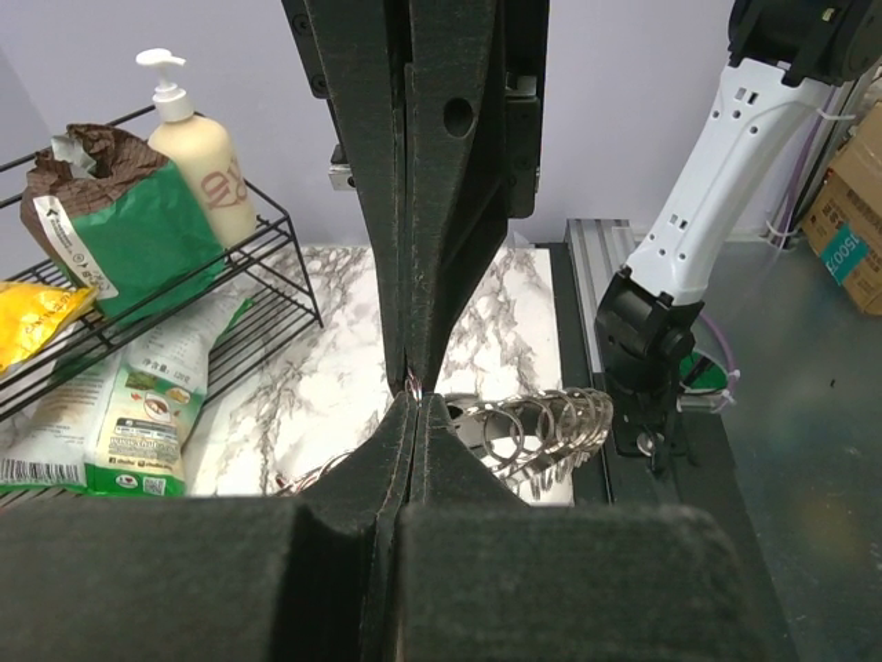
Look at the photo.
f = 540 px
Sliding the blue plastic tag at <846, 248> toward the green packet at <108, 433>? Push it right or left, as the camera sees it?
left
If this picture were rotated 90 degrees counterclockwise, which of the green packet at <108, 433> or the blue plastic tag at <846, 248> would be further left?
the blue plastic tag
